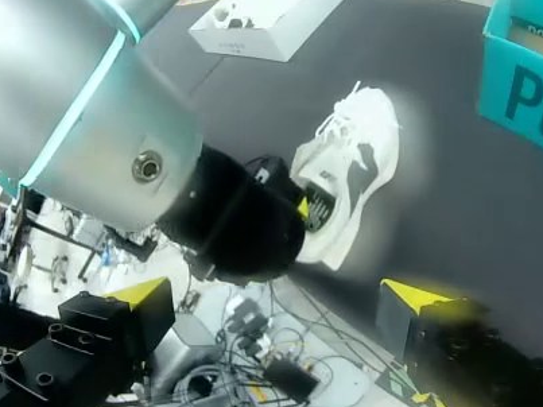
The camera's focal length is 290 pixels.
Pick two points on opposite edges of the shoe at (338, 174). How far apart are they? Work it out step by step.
Physical size ≈ 12.2 cm
Opposite edges: (297, 150), (373, 195)
Size in the image = √((373 - 297)² + (195 - 150)²) = 88 px
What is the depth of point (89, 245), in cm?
177.7
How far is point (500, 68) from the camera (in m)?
0.260
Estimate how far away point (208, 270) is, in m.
0.194
